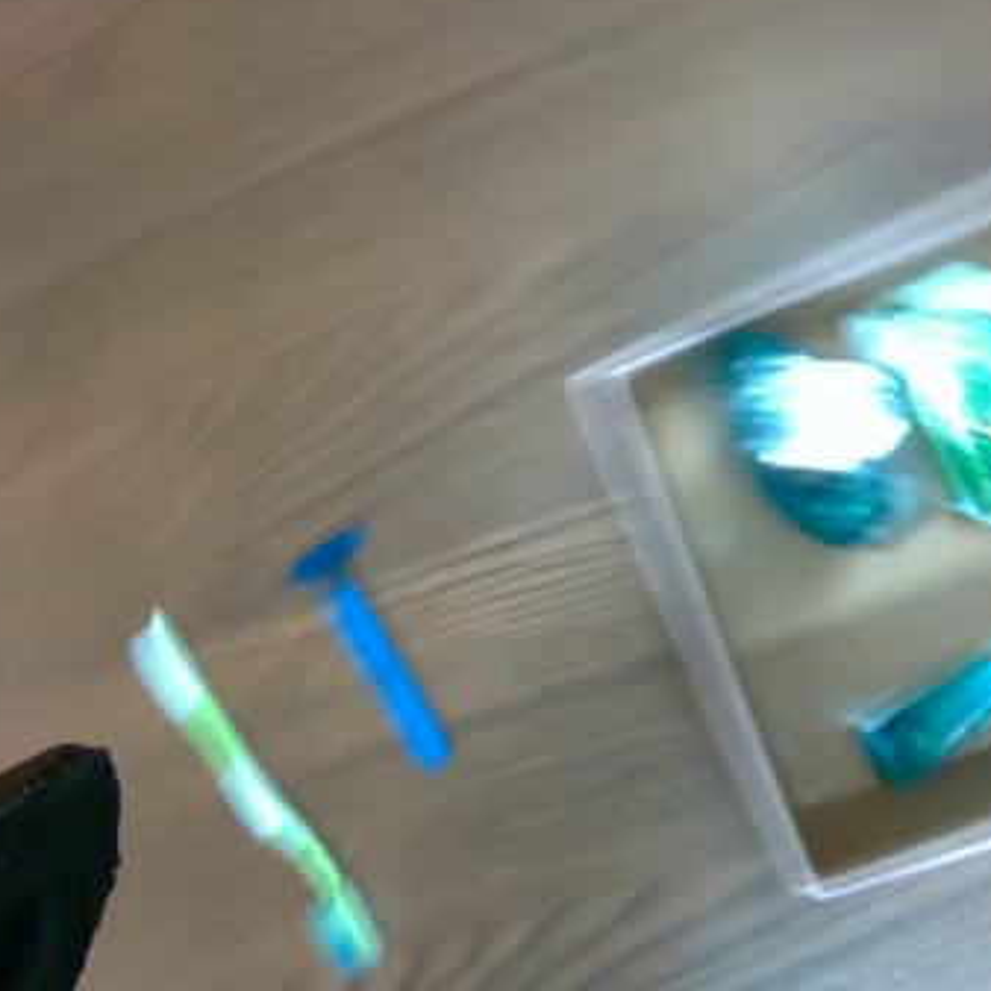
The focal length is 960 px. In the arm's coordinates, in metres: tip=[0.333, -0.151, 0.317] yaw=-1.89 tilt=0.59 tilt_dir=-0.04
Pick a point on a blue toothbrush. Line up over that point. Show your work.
Blue toothbrush: at (319, 569)
Where the gripper would land: (700, 619)
Offset right in the image: about -0.178 m
Offset up in the image: about 0.020 m
Image right, in the arm's axes = (cos(yaw), sin(yaw)) = (cos(-1.89), sin(-1.89)) = (-0.314, -0.949)
Image up, in the arm's axes = (-sin(yaw), cos(yaw)) = (0.949, -0.314)
Move = offset right * image right + offset up * image up = -0.178 * (-0.314, -0.949) + 0.020 * (0.949, -0.314) = (0.075, 0.163) m
Target = tip + move = (0.333, -0.151) + (0.075, 0.163) = (0.408, 0.012) m
Length of the move = sqrt(0.075^2 + 0.163^2) = 0.179 m
Lined up already (within 0.02 m)? 0.179 >= 0.02, so no
